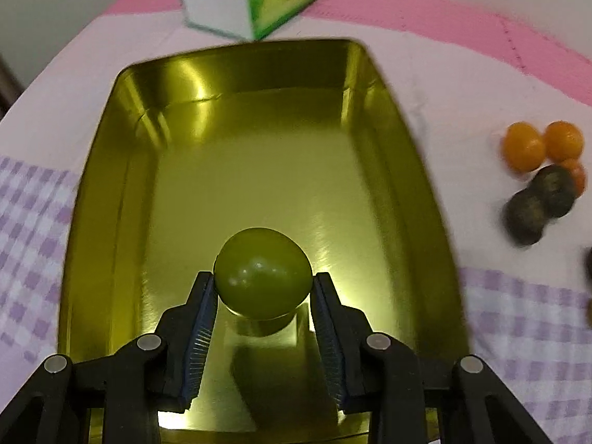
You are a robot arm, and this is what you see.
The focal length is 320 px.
Relative to the green fruit at pixel 261,271, the gold tin tray at pixel 287,137 in camera depth is farther.
The gold tin tray at pixel 287,137 is the target; the vertical direction the green fruit at pixel 261,271 needs to travel in the image is up.
